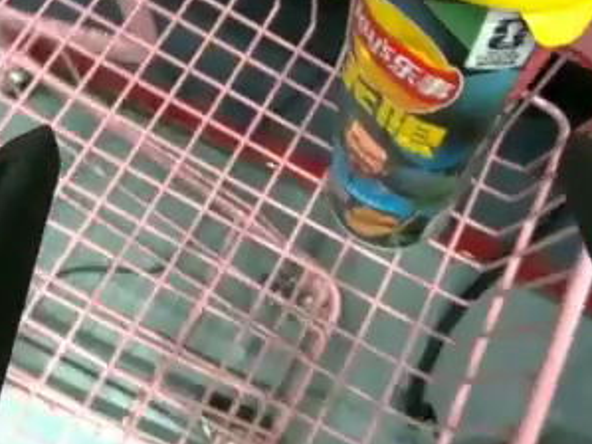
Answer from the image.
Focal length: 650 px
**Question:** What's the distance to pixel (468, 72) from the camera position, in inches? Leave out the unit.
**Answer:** 6.6

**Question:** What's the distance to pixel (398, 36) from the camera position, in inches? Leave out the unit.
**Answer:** 6.6

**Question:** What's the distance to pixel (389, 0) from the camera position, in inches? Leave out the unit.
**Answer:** 6.3

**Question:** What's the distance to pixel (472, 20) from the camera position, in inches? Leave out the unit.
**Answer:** 5.9

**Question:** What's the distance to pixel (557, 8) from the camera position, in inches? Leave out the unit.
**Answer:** 5.7

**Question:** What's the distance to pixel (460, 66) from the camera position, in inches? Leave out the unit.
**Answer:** 6.6

